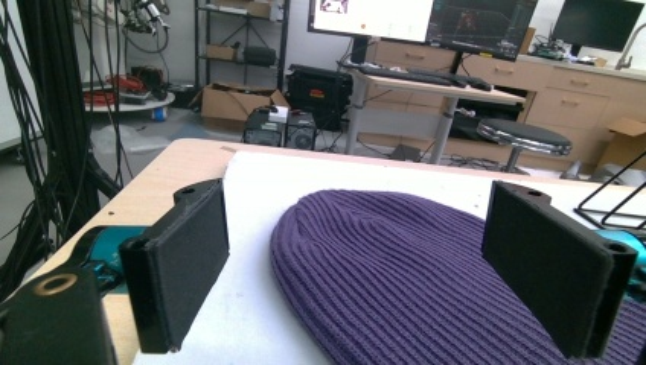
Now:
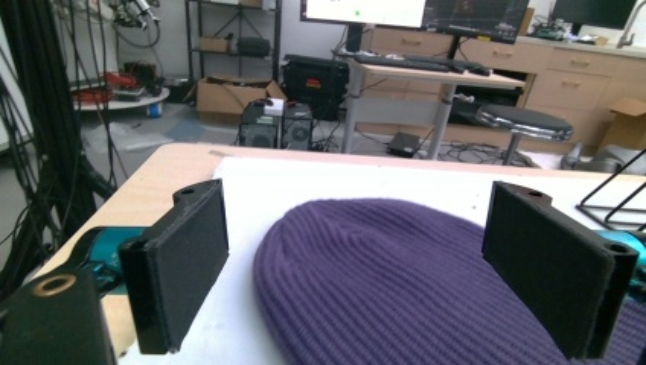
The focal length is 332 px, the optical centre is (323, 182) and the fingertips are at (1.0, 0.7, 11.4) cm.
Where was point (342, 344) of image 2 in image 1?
[355, 310]
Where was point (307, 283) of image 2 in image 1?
[323, 258]
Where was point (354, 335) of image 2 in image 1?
[367, 303]
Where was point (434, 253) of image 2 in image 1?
[440, 240]
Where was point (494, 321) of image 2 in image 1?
[496, 298]
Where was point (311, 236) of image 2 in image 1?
[324, 219]
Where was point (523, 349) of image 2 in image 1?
[523, 321]
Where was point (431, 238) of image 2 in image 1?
[437, 227]
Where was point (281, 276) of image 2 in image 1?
[298, 250]
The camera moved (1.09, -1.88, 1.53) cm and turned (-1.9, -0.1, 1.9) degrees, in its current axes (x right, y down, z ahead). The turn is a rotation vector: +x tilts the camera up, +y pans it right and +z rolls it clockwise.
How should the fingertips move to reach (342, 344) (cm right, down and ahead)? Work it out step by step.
Same point in image 1: (355, 310)
Lens distortion: small
With the camera's turn undone = (355, 310) rotated by (1.9, 0.1, -1.9) degrees = (359, 296)
Disparity in y = 296 - 344 = -48 px
Pixels from centre = 296 - 182 = 114 px
Depth = (focal length · move down - pixels from centre · move ahead) / disparity = (332 · (-1.88) - 114 · 1.53) / (-48) = (-624.16 - 174.42) / (-48) = -798.58 / (-48) = 16.6 cm
Right of the camera = (x - centre x) · depth / focal length = (342 - 323) · 16.6 / 332 = 1.0 cm
Down from the camera = (y - centre y) · depth / focal length = (344 - 182) · 16.6 / 332 = 8.1 cm
From the fingertips = (right, down, depth) - fingertips = (1.0, 8.1, 16.6) - (1.0, 0.7, 11.4) = (0.0, 7.4, 5.2) cm
Between the fingers? no
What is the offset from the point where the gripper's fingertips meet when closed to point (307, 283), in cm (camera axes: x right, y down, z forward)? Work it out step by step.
Same point in image 1: (323, 258)
Lens distortion: small
With the camera's turn undone = (323, 258) rotated by (1.9, 0.1, -1.9) degrees = (326, 246)
Disparity in y = 246 - 283 = -37 px
Pixels from centre = 246 - 182 = 64 px
Depth = (focal length · move down - pixels from centre · move ahead) / disparity = (332 · (-1.88) - 64 · 1.53) / (-37) = (-624.16 - 97.92) / (-37) = -722.08 / (-37) = 19.5 cm
Right of the camera = (x - centre x) · depth / focal length = (307 - 323) · 19.5 / 332 = -0.9 cm
Down from the camera = (y - centre y) · depth / focal length = (283 - 182) · 19.5 / 332 = 5.9 cm
From the fingertips = (right, down, depth) - fingertips = (-0.9, 5.9, 19.5) - (1.0, 0.7, 11.4) = (-1.9, 5.2, 8.1) cm
Between the fingers? no
